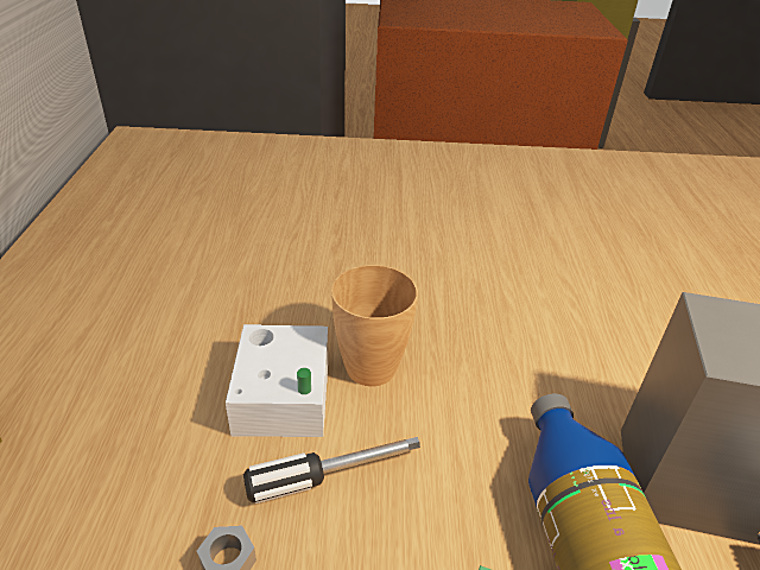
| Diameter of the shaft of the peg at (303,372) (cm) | 1.1 cm |
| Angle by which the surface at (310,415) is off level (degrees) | 90° |
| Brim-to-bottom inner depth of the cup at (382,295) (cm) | 8.3 cm |
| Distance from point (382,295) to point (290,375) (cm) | 11.2 cm |
